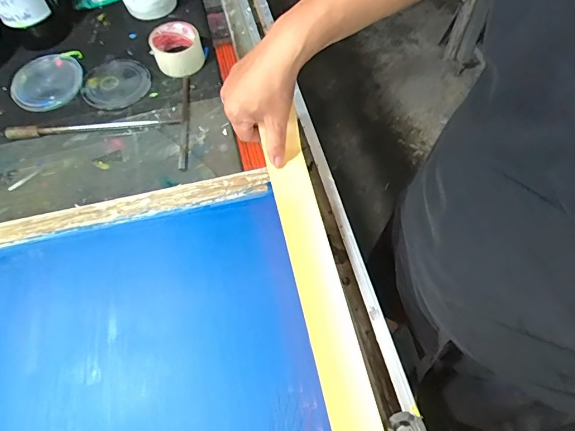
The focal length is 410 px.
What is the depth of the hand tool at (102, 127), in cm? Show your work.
Edge pixels: (4, 134), (179, 119)
Actual span across the view ≈ 28.6 cm
Span in pixels = √((179 − 4)² + (134 − 119)²) = 176 px
Distance from the camera = focal length × actual span ÷ span in pixels = 410 × 28.6 ÷ 176 = 66.6 cm
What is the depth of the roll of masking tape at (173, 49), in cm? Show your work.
Edge pixels: (150, 53), (204, 53)
Actual span across the view ≈ 9.4 cm
Span in pixels = 204 − 150 = 54 px
Distance from the camera = focal length × actual span ÷ span in pixels = 410 × 9.4 ÷ 54 = 71.4 cm
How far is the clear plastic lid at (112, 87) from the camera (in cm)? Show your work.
Edge pixels: (84, 84), (151, 84)
Actual span across the view ≈ 11.8 cm
Span in pixels = 151 − 84 = 67 px
Distance from the camera = focal length × actual span ÷ span in pixels = 410 × 11.8 ÷ 67 = 72.2 cm
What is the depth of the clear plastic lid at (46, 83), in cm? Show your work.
Edge pixels: (10, 83), (82, 83)
Actual span across the view ≈ 12.6 cm
Span in pixels = 82 − 10 = 72 px
Distance from the camera = focal length × actual span ÷ span in pixels = 410 × 12.6 ÷ 72 = 71.8 cm
